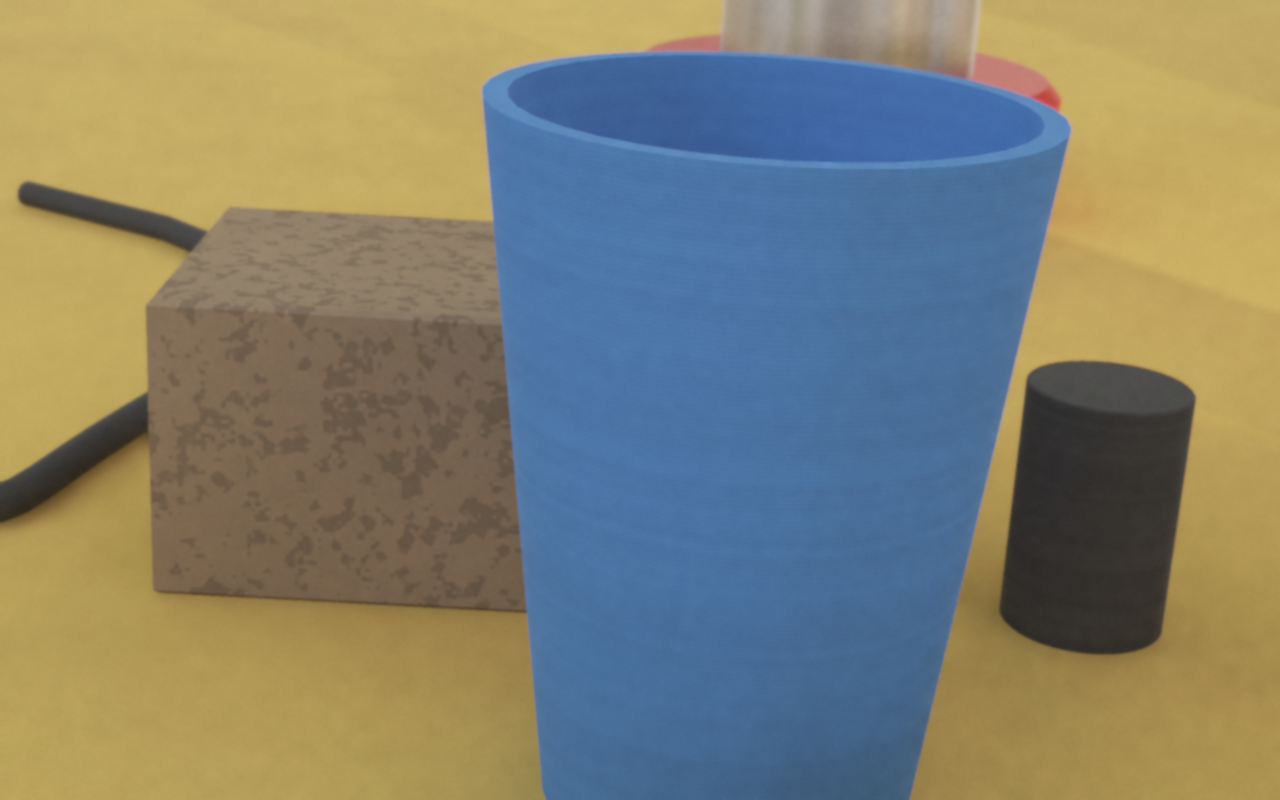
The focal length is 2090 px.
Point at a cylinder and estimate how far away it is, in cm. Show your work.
Location: (1095, 505)
Edges: (1073, 651), (1114, 363)
Apparent size = sqrt((1114 - 1073)**2 + (651 - 363)**2) = 291 px
True size ~ 4.5 cm
Distance from the camera = focal length * true size / apparent size = 2090 * 4.5 / 291 = 32.3 cm
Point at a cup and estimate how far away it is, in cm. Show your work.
Location: (753, 403)
Edges: (511, 425), (999, 425)
Apparent size = 999 - 511 = 488 px
True size ~ 5.7 cm
Distance from the camera = focal length * true size / apparent size = 2090 * 5.7 / 488 = 24.4 cm
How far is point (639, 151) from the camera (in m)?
0.216
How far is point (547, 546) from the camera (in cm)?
24.7
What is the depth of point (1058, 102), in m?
0.582
